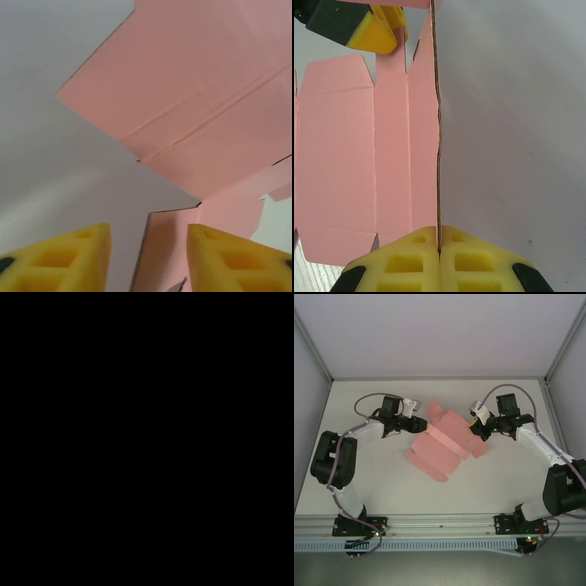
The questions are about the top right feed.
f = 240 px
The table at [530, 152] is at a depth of 268 millimetres.
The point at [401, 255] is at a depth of 72 millimetres.
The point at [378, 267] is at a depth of 64 millimetres.
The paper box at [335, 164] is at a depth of 245 millimetres.
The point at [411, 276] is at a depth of 61 millimetres.
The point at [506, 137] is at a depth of 278 millimetres.
